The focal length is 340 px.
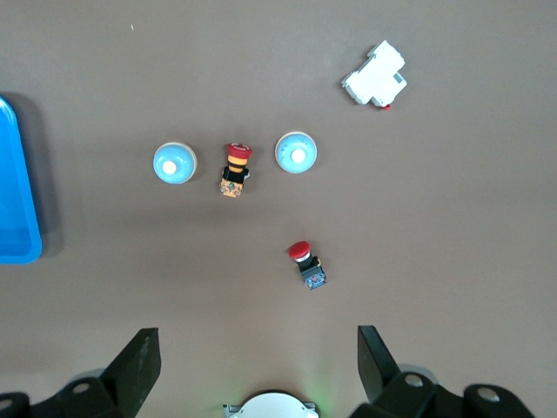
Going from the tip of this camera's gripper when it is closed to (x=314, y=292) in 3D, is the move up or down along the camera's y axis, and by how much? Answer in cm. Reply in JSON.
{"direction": "down", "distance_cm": 8.8}

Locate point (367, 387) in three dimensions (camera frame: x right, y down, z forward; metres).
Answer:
(0.035, 0.070, 0.133)

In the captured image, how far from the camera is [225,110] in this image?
50.4cm

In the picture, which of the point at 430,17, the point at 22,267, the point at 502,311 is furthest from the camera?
the point at 502,311

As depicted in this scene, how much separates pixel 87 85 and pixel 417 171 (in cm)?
51.9

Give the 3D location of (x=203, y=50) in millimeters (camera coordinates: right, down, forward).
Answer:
(-110, -228, 476)

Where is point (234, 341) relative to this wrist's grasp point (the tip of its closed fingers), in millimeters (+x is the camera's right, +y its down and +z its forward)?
(-77, 190, 475)

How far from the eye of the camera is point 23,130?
0.501 meters

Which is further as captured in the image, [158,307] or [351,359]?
[351,359]

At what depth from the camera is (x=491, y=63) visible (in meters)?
0.495

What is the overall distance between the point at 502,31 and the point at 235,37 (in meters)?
0.384

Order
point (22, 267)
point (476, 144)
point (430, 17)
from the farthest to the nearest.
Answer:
point (22, 267) > point (476, 144) > point (430, 17)

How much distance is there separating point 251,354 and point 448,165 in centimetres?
49.5

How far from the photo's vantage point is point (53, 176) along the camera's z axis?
52.5 centimetres

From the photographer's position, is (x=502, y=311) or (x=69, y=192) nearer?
(x=69, y=192)

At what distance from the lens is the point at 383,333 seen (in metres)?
0.646

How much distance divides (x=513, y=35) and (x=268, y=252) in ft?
1.625

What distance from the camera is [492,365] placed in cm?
68.1

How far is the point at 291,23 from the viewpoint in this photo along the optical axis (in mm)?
469

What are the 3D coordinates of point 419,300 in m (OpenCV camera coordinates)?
(0.259, 0.167, 0.624)

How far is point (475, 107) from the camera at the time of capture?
0.515 meters

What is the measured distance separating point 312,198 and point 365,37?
0.823ft

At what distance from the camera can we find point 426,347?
660mm

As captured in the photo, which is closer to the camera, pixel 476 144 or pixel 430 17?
pixel 430 17

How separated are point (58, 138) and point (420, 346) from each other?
0.735 meters

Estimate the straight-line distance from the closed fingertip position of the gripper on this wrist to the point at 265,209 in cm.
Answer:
39.8

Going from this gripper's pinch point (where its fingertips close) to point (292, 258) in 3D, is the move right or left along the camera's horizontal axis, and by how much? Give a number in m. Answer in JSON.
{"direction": "right", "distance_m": 0.031}
